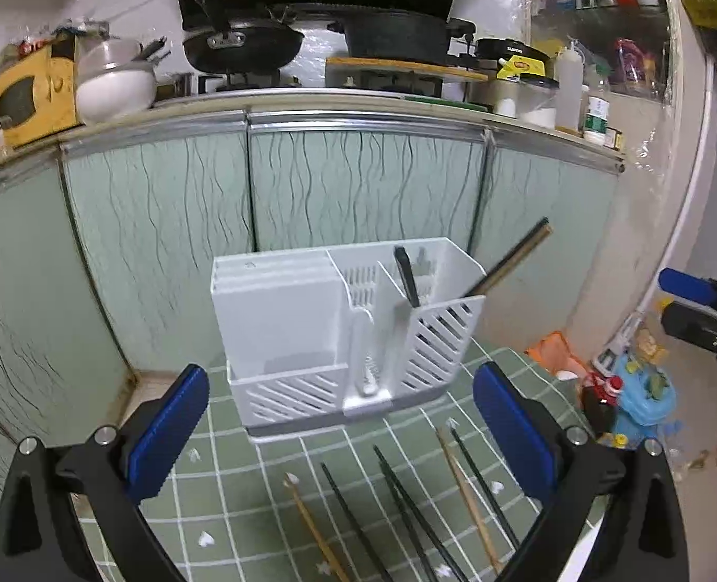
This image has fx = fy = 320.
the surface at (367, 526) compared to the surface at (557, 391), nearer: the surface at (367, 526)
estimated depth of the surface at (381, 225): 62.1 cm
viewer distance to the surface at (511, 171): 56.3 cm
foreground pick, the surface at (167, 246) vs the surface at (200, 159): the surface at (200, 159)
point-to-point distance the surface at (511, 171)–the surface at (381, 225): 29.2 cm
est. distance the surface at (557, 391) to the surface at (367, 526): 31.9 cm
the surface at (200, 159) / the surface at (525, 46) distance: 94.0 cm
